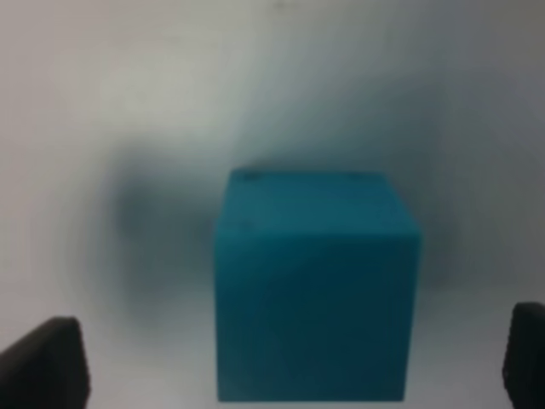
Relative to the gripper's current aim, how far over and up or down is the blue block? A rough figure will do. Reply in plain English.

The horizontal and vertical correction to target the blue block is 1 cm right and 3 cm up.

